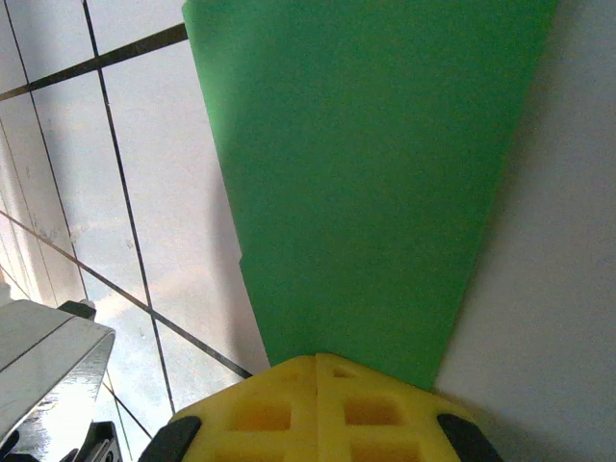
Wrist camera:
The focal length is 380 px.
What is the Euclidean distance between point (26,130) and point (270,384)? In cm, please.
24.1 cm.
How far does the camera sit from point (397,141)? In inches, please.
2.4 in.
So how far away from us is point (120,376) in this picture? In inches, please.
9.3 in.
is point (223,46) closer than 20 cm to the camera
Yep.
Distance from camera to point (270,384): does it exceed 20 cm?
Nope.
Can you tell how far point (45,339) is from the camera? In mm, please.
78 mm.
